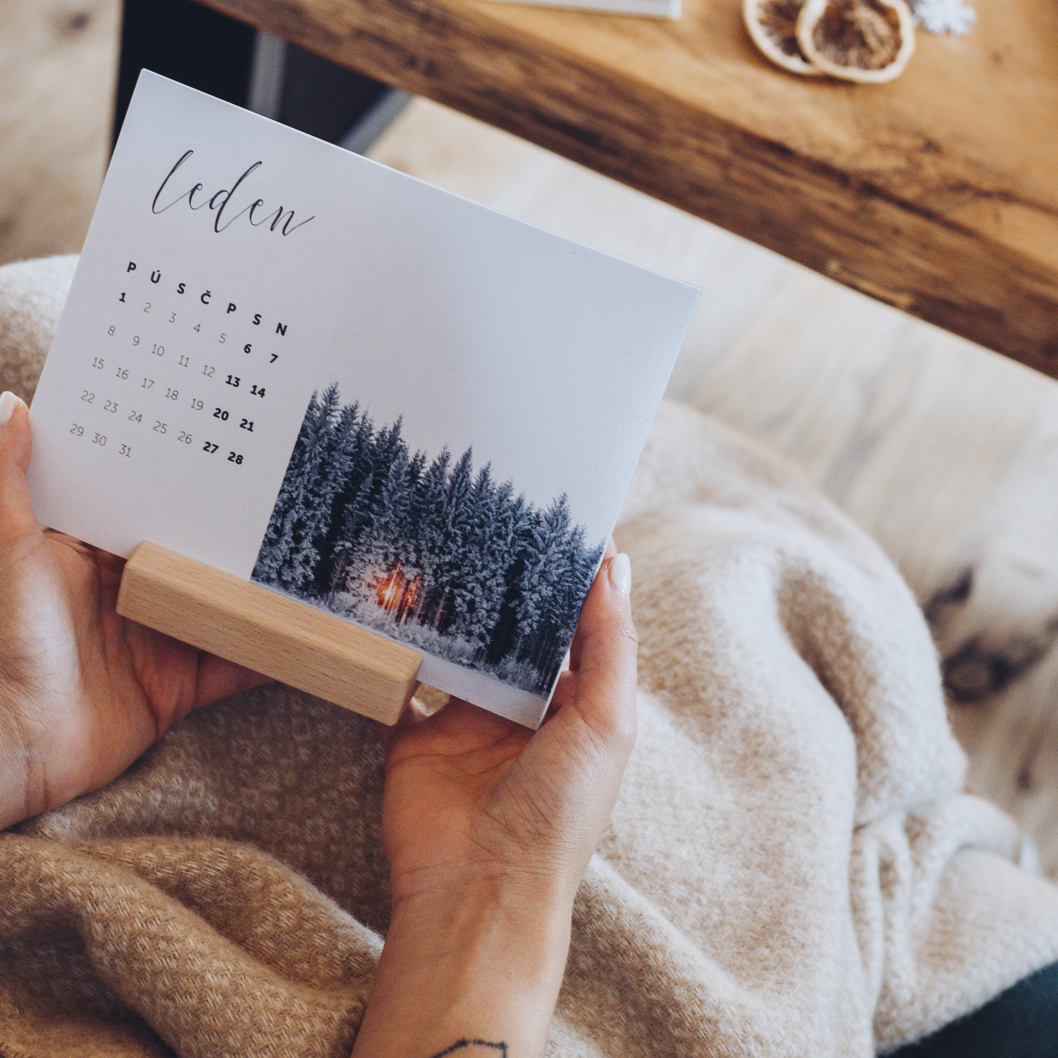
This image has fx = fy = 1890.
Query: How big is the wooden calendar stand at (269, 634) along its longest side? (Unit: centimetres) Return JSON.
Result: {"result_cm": 10.8}
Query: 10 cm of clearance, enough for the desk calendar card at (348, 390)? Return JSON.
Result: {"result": false}
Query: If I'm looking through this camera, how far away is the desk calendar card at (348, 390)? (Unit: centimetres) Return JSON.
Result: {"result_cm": 65.0}
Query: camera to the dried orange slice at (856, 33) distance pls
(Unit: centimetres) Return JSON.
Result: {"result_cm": 79.5}
